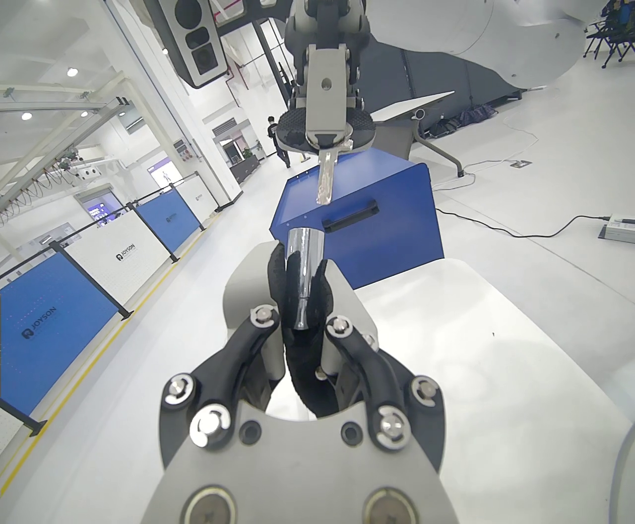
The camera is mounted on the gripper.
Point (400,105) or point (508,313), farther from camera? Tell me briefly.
Point (400,105) is farther.

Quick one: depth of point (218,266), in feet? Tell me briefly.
That's 10 feet.

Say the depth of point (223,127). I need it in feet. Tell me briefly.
Point (223,127) sits about 23 feet away.

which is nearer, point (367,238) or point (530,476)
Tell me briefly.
Point (530,476) is in front.

